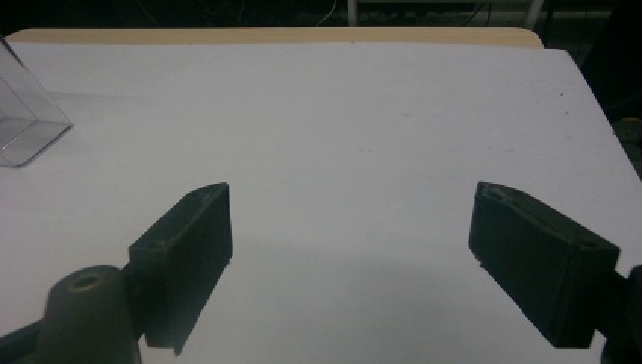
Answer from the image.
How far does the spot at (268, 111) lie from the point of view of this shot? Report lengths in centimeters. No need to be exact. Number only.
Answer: 28
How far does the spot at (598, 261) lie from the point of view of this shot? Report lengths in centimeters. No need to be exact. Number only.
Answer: 6
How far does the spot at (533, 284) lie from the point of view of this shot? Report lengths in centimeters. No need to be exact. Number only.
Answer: 7
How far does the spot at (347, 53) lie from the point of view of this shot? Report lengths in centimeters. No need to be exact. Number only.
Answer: 34
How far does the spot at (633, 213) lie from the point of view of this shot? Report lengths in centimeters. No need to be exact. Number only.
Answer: 18
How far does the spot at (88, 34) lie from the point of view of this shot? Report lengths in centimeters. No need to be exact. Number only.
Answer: 51
